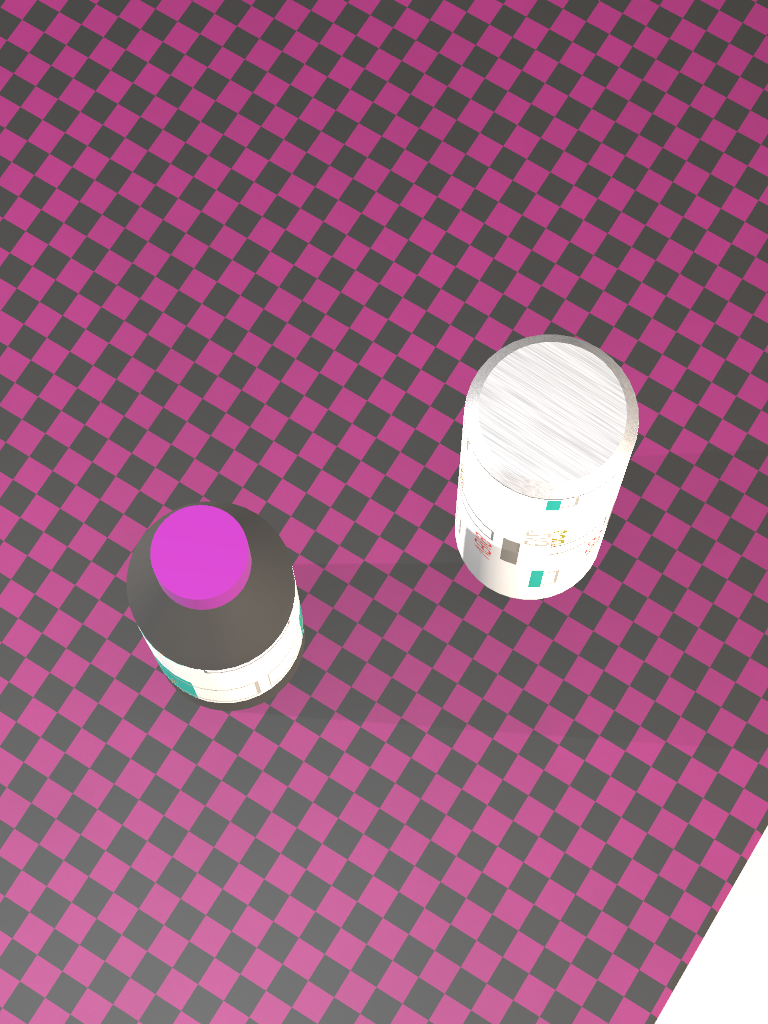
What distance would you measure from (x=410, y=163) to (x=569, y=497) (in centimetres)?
22.1

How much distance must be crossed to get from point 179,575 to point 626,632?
18.9 centimetres

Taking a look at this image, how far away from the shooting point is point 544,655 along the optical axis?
29.34 inches

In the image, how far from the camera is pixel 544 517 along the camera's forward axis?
644 millimetres

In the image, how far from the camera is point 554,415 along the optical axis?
62.9 centimetres

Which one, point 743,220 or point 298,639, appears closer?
point 298,639

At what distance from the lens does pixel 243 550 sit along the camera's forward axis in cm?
63.6

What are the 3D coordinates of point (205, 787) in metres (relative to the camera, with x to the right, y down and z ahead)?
(-0.063, 0.097, 0.733)

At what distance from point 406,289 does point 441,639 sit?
5.33 inches

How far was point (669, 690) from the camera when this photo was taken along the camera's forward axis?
2.432 feet

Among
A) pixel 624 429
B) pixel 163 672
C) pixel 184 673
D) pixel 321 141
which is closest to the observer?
pixel 624 429

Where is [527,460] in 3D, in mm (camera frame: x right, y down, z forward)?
(43, -15, 625)

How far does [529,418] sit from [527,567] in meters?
0.088

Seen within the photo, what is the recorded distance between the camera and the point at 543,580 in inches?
28.36

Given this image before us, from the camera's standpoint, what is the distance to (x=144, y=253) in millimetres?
790

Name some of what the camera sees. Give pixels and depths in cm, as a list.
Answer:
- can (541, 463): 62.5 cm

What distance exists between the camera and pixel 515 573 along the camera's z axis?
71.4 centimetres

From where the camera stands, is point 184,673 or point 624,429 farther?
point 184,673
